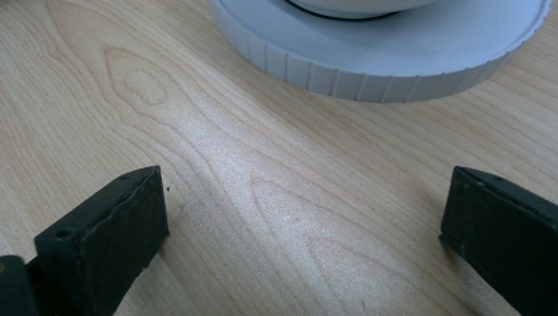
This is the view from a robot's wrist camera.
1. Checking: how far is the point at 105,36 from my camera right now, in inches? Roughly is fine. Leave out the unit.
5
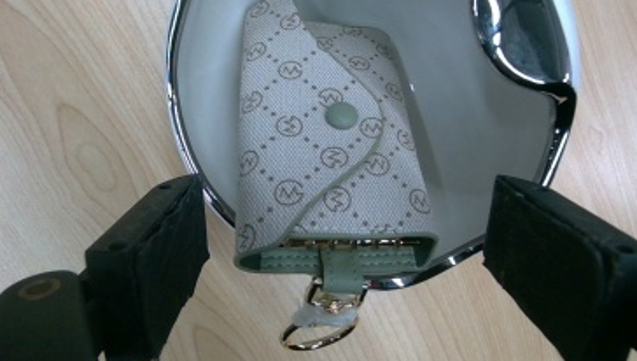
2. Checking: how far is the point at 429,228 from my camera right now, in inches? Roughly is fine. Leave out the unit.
5
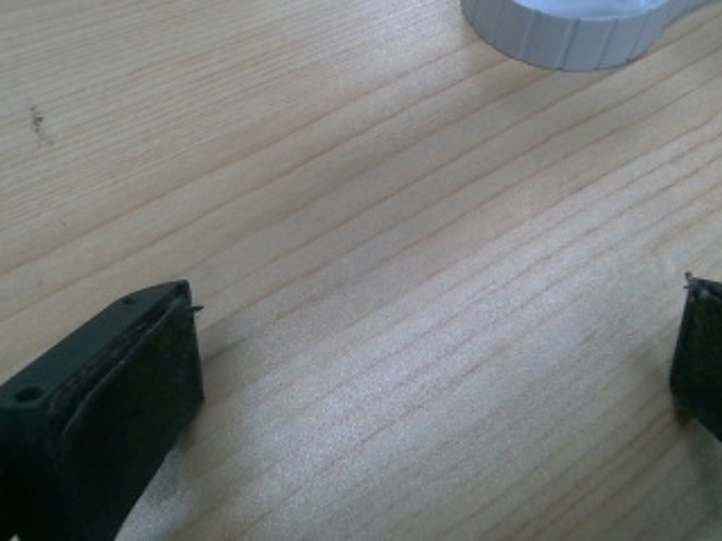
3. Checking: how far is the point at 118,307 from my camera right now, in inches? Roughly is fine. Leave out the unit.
3
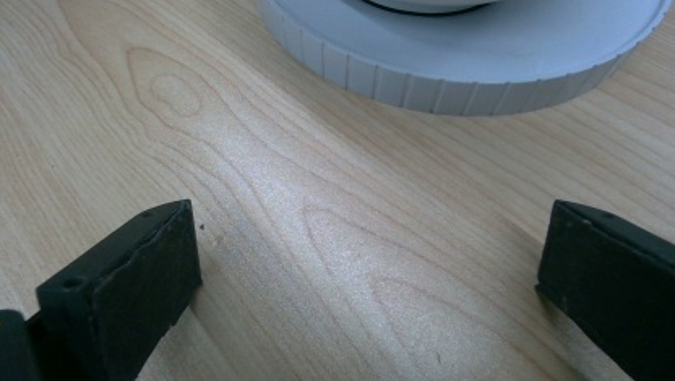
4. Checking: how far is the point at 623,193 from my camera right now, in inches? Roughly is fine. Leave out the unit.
4
